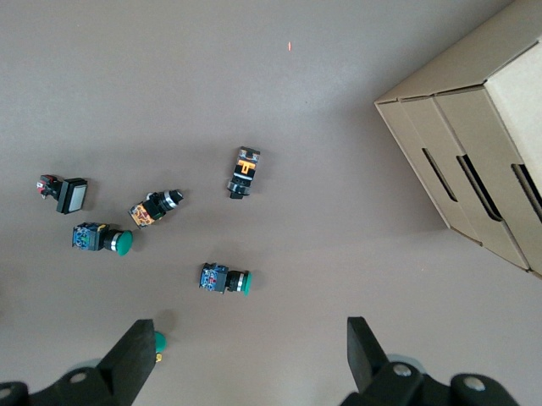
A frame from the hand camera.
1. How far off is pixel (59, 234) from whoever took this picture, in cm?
51.3
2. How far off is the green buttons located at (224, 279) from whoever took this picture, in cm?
51.1
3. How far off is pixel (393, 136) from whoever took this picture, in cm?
49.6
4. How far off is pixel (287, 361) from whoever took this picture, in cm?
58.4
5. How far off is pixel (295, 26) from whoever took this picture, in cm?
45.4
